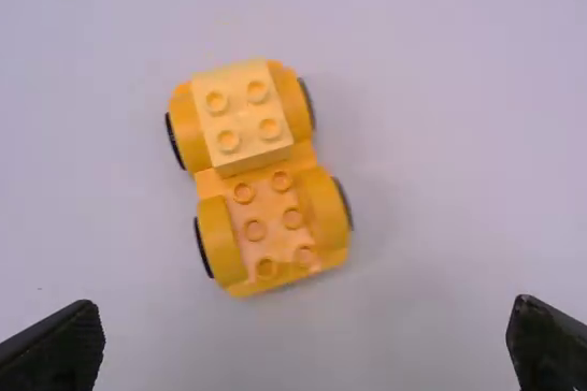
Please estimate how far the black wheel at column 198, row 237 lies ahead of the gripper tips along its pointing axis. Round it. about 7 cm
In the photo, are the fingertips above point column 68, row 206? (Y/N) N
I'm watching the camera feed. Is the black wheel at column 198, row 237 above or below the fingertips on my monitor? above
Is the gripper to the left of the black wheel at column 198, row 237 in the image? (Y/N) N
